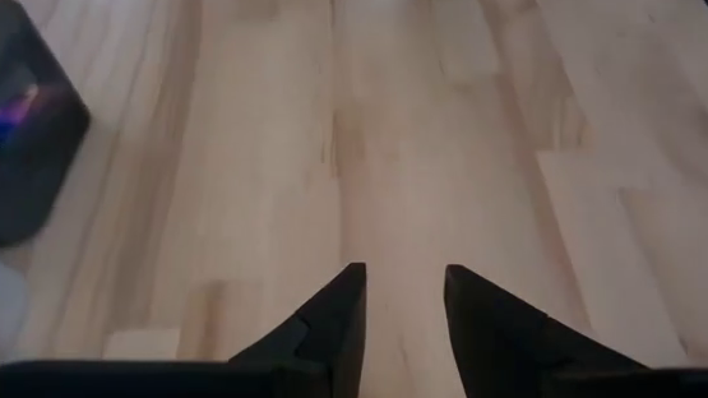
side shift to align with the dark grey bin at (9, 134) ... Left 21.9 centimetres.
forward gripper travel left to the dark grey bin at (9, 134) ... 13.8 centimetres.
